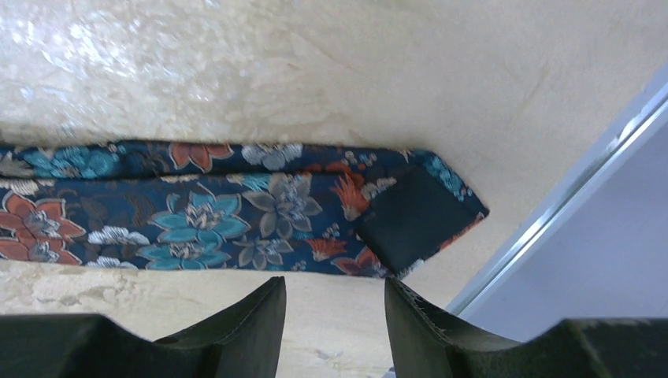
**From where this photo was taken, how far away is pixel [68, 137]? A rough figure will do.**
I'd say 6 inches.

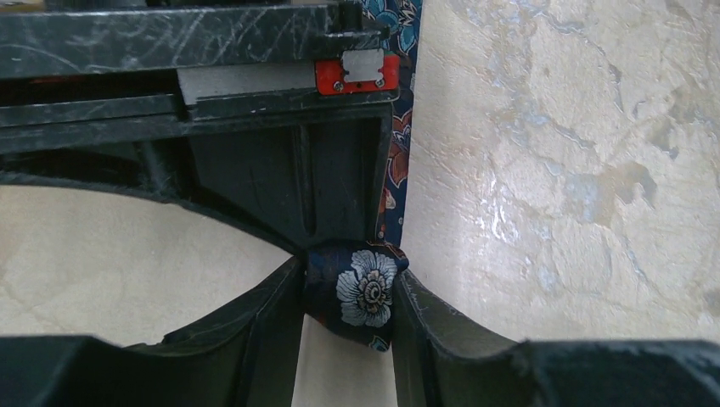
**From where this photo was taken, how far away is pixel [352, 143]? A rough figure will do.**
I'd say 4 inches.

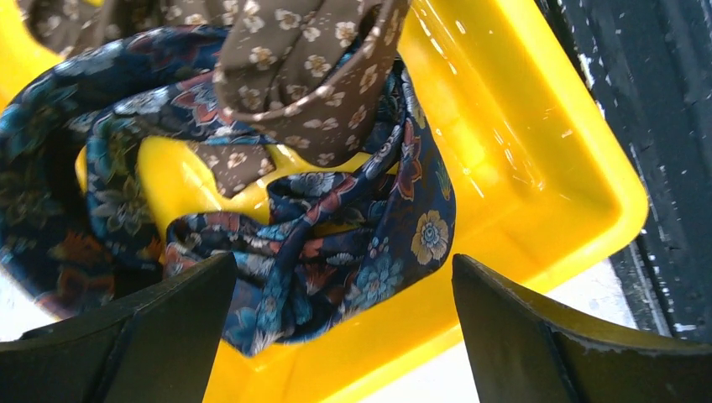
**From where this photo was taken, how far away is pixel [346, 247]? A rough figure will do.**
I'd say 7 inches.

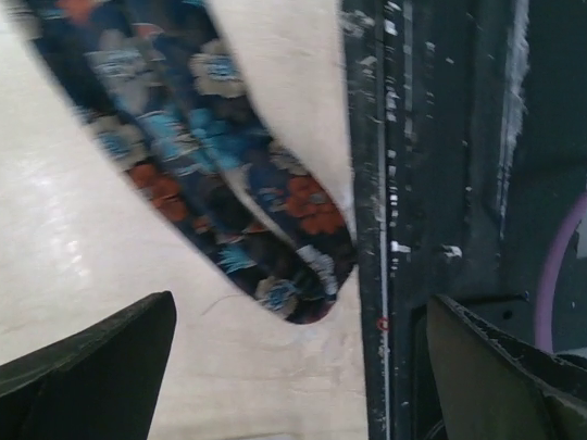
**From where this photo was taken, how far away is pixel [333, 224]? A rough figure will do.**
I'd say 9 inches.

